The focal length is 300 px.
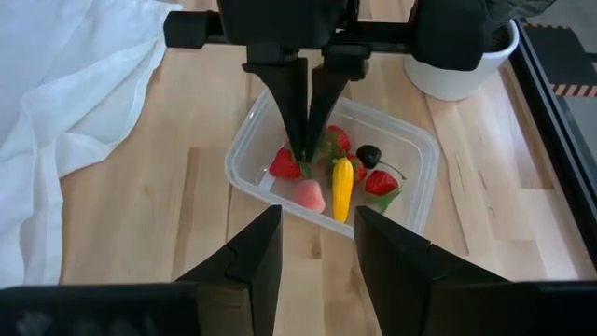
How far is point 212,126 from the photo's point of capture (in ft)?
1.07

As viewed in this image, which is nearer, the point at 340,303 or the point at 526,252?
the point at 340,303

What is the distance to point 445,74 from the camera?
35.1 centimetres

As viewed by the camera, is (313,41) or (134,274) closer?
(313,41)

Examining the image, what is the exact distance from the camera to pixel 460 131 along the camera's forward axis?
0.35 meters

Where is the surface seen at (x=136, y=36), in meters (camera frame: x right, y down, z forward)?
(-0.193, -0.157, 0.363)

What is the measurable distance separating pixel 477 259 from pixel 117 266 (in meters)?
0.33

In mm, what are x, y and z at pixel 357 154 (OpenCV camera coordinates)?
(62, -13, 310)

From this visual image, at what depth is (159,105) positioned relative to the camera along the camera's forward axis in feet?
1.08

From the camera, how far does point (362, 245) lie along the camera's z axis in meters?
0.10

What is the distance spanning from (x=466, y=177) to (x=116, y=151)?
1.209 ft

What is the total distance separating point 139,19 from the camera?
376 mm

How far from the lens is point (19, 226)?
0.25 m

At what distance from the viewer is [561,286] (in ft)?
0.13

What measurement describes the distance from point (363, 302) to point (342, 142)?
0.15 metres

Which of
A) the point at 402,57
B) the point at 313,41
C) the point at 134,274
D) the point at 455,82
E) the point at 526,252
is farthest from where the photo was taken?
the point at 402,57

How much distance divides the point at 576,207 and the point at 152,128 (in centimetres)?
45.6

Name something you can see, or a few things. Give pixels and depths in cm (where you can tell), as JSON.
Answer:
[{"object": "dark berry", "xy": [368, 155], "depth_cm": 30.5}, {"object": "strawberry", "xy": [284, 166], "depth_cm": 28.9}, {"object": "white pot", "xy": [457, 78], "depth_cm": 35.0}, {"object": "clear tupperware", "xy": [410, 200]}]
